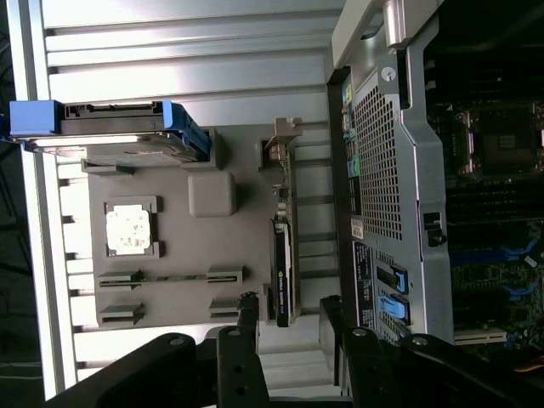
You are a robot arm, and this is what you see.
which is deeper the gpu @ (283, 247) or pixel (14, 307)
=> pixel (14, 307)
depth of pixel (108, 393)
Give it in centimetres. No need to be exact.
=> 7 centimetres
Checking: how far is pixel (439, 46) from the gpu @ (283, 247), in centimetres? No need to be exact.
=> 25 centimetres
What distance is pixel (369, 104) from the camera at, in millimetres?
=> 264 millimetres
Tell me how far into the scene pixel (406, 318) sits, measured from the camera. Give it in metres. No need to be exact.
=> 0.21 metres
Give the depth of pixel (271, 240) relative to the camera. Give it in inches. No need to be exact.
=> 12 inches
